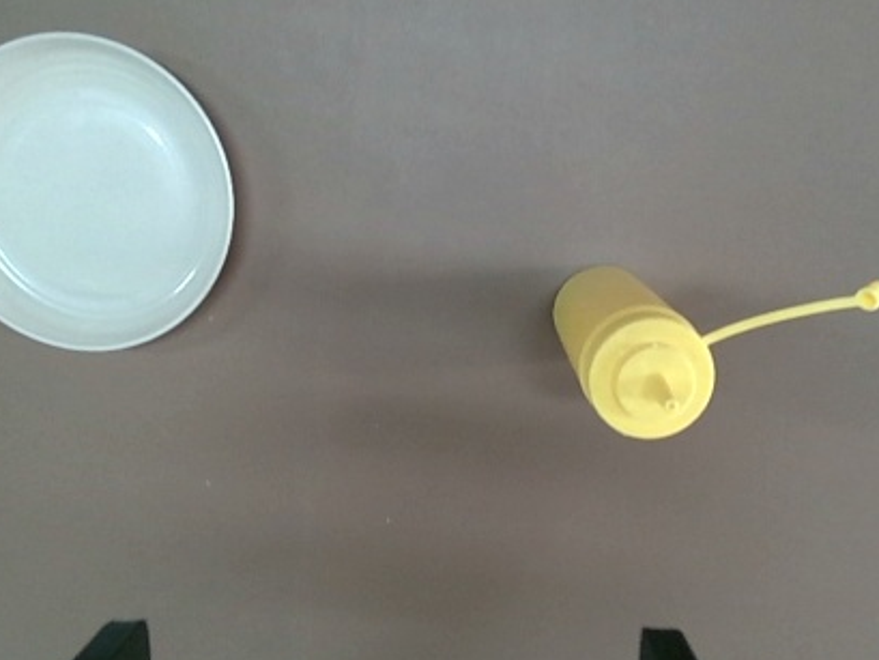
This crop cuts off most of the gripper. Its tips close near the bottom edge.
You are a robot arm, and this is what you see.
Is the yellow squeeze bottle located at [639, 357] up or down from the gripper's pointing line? Up
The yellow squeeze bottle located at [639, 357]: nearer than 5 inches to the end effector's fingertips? No
